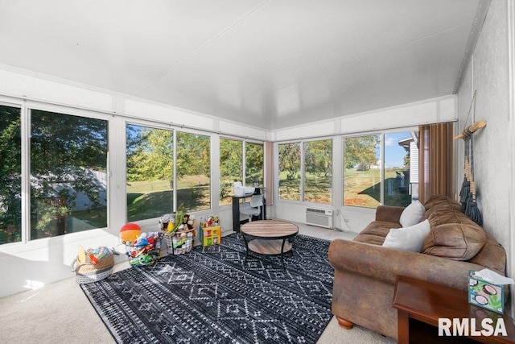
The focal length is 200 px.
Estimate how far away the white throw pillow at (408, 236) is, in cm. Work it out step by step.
Endpoints: (386, 236), (427, 236)
Physical size: about 32.6 cm
Apparent size = 427 - 386 = 41 px
Depth = focal length * physical size / apparent size = 200 * 32.6 / 41 = 159.0 cm
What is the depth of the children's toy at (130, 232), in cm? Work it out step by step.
Endpoints: (119, 232), (141, 232)
Physical size: about 31.0 cm
Apparent size = 141 - 119 = 22 px
Depth = focal length * physical size / apparent size = 200 * 31.0 / 22 = 281.8 cm
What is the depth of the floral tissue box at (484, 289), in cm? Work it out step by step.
Endpoints: (470, 271), (502, 313)
Physical size: about 27.1 cm
Apparent size = sqrt((502 - 470)^2 + (313 - 271)^2) = 53 px
Depth = focal length * physical size / apparent size = 200 * 27.1 / 53 = 102.3 cm
